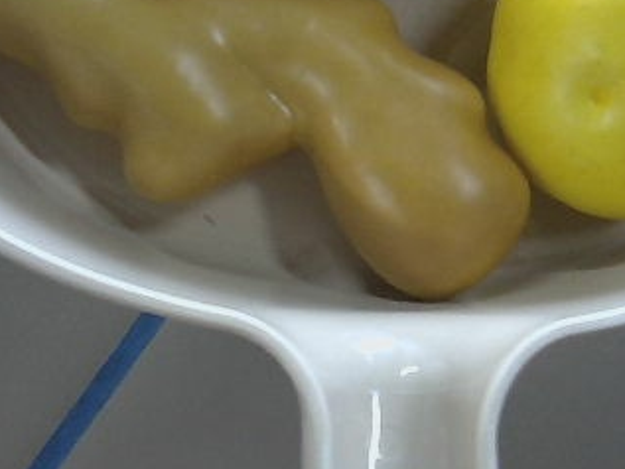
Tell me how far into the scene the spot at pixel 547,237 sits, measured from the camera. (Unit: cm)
18.5
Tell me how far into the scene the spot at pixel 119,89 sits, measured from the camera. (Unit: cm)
16.8
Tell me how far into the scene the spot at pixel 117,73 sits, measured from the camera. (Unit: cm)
16.8
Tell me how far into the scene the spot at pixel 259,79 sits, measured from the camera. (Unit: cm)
16.9
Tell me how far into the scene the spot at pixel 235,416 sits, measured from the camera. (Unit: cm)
34.3
